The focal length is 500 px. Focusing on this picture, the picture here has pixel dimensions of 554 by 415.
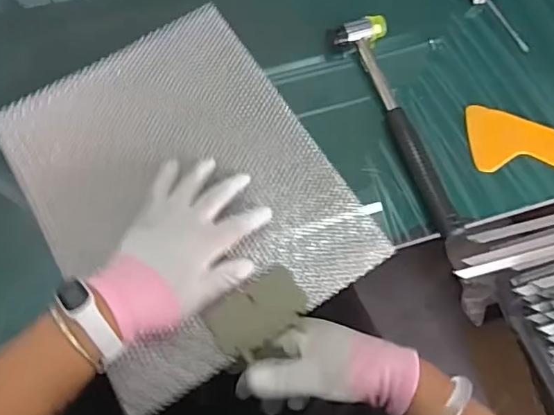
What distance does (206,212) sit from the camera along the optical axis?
455 mm

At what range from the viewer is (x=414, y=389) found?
426mm

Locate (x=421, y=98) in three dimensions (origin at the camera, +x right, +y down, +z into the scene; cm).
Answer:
(26.6, -20.9, 96.1)

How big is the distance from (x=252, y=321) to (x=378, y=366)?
0.357 feet

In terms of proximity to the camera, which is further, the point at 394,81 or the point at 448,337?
the point at 448,337

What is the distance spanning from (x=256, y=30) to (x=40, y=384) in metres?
0.588

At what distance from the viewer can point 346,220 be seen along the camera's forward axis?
493 millimetres

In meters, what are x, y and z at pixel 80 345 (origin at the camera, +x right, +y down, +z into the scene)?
(-0.150, 0.103, 0.376)

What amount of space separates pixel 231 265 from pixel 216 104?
174mm

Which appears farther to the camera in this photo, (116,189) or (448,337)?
(448,337)

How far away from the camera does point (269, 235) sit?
0.481 metres

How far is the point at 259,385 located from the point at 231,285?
0.277 ft

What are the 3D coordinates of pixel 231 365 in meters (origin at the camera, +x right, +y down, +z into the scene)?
(-0.043, 0.135, 0.450)

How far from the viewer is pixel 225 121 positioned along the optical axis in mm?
511

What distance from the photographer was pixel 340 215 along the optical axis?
0.495 m

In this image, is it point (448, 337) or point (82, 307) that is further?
point (448, 337)

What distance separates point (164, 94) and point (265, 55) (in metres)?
0.313

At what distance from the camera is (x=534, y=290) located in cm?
66.9

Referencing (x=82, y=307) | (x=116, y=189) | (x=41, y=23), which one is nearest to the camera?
(x=82, y=307)

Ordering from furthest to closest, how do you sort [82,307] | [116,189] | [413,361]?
[116,189], [413,361], [82,307]

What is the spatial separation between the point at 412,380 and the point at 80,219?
0.324 m

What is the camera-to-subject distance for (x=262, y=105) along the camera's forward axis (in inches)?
20.29

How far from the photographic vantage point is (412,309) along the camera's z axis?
46.09 inches
